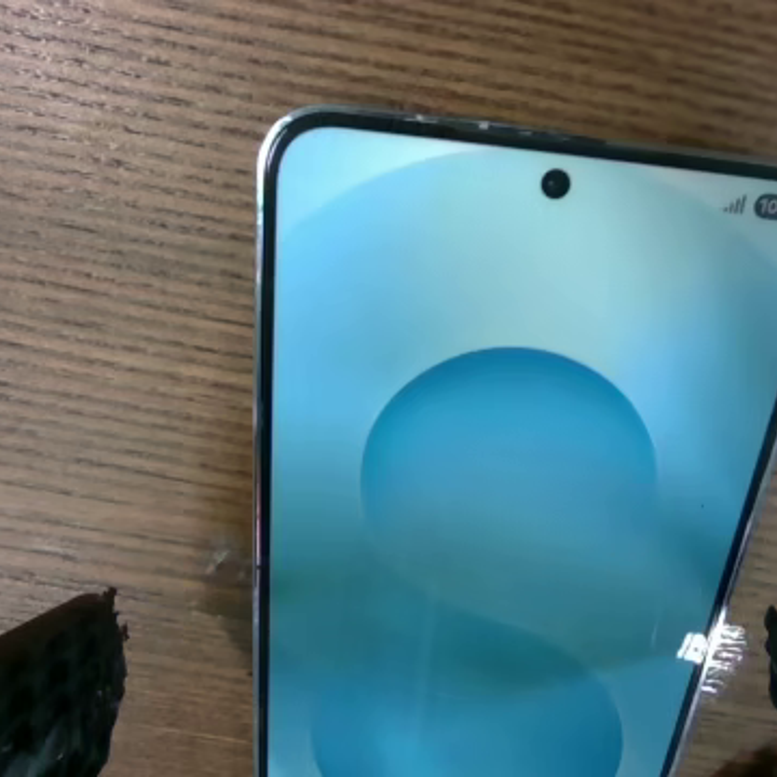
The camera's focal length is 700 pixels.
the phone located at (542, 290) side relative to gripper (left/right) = Right
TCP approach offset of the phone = 1.5 centimeters
